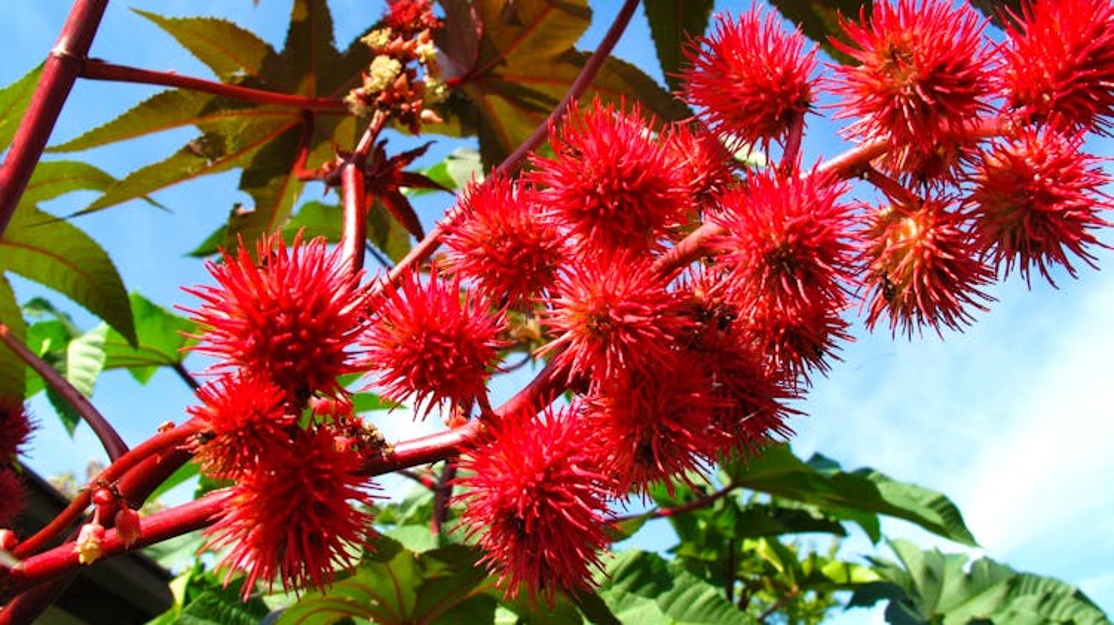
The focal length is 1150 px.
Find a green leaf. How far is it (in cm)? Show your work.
Location: (848, 490)
Edges: (727, 463), (970, 532)
Apparent span = √((970 - 727)² + (532 - 463)²) = 253 px
Physical span ≈ 10.6 cm
Depth = focal length · physical span / apparent span = 1150 · 10.6 / 253 = 48.2 cm
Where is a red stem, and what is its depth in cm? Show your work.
Location: (208, 86)
Edges: (83, 66), (345, 110)
Apparent span = √((345 - 83)² + (110 - 66)²) = 266 px
Physical span ≈ 6.1 cm
Depth = focal length · physical span / apparent span = 1150 · 6.1 / 266 = 26.4 cm
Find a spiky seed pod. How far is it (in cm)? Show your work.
Location: (536, 502)
Edges: (526, 414), (550, 604)
Apparent span = √((550 - 526)² + (604 - 414)²) = 192 px
Physical span ≈ 3.6 cm
Depth = focal length · physical span / apparent span = 1150 · 3.6 / 192 = 21.6 cm
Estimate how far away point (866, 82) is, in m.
0.217
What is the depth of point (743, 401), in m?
0.225
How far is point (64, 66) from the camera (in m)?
0.240
